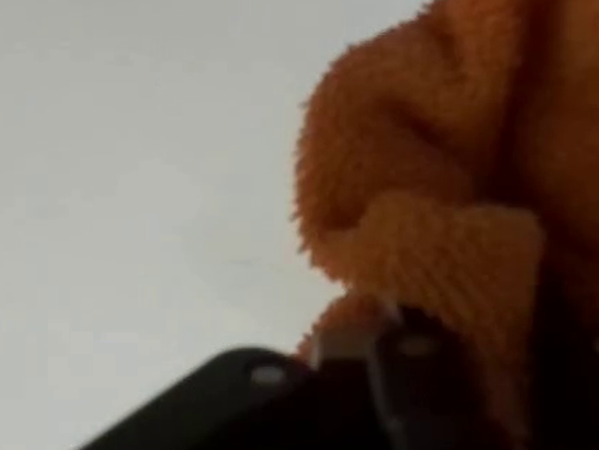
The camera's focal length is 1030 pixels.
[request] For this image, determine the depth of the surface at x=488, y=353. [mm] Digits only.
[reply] 137
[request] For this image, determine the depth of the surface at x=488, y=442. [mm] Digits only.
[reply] 102
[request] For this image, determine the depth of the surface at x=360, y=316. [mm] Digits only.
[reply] 145
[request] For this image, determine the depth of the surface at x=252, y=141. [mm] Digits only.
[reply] 380
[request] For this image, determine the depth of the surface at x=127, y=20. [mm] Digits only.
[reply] 362
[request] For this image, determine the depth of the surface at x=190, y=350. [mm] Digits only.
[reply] 418
